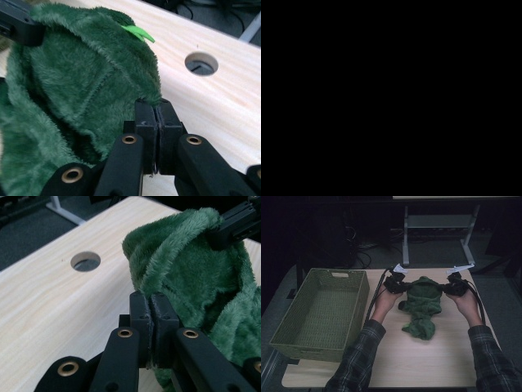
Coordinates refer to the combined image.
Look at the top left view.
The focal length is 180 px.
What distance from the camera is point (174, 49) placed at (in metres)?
0.29

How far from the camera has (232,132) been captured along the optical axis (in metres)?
0.21

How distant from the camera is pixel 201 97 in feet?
0.78

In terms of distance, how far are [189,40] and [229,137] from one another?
0.17 metres

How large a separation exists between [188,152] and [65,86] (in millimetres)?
106

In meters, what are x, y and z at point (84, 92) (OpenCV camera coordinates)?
(-0.035, -0.004, 0.134)

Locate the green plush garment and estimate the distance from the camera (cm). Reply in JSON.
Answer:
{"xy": [83, 82], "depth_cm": 13.6}

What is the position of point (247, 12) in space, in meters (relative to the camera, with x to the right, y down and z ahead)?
(0.936, -0.681, 1.388)

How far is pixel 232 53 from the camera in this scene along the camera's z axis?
27.8cm

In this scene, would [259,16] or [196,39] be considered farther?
[259,16]

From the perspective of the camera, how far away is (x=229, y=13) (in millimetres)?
1396

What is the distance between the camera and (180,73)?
0.867 ft

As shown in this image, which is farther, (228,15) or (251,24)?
(228,15)

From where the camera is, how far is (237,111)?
223 millimetres

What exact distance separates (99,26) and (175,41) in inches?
8.61

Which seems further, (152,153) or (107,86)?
(107,86)

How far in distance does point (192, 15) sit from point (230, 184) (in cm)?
161.9

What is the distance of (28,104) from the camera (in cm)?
12.9
